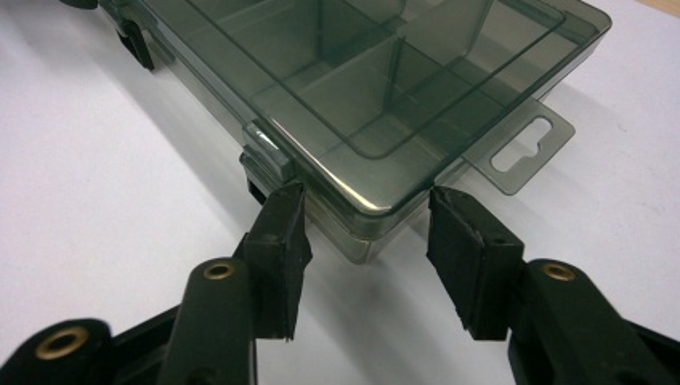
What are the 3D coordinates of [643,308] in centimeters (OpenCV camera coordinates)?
(11.0, 4.2, 12.5)

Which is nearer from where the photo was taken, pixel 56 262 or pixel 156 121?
pixel 56 262

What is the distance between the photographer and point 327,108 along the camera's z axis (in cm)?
11.0

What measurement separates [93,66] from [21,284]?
11.3 centimetres

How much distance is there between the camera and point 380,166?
0.098 meters

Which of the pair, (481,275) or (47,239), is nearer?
(481,275)

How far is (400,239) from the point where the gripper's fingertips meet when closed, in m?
0.030

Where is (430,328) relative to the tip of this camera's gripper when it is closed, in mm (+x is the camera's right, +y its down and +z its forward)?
(22, 40, 7)

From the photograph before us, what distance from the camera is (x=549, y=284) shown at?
61 millimetres

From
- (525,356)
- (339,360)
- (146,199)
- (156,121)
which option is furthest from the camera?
(156,121)

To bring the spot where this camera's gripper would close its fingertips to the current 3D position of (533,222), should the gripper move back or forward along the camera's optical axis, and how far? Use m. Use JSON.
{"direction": "forward", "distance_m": 0.029}

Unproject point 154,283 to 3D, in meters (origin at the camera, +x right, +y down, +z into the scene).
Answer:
(-0.066, 0.032, 0.123)

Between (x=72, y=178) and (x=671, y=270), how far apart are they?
0.241 meters

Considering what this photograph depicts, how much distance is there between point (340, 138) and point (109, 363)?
0.073m

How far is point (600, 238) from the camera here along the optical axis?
139 millimetres

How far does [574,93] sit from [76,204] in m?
0.238

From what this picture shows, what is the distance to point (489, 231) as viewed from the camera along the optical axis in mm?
71

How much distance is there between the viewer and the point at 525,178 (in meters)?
0.111

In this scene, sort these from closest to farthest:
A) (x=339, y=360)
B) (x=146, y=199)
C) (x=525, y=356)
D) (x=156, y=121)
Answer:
(x=525, y=356) → (x=339, y=360) → (x=146, y=199) → (x=156, y=121)

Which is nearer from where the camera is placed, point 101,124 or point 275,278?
point 275,278

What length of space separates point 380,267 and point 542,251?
0.064 m

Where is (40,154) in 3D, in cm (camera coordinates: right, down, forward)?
(-12.9, -1.6, 14.9)

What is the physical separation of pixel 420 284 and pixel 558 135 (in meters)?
0.071

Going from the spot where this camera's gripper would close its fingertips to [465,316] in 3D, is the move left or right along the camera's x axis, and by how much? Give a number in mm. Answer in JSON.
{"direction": "right", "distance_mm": 18}

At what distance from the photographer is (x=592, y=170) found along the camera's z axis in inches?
6.12

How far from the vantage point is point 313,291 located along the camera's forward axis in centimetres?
12.4

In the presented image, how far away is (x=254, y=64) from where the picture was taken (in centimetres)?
11.5
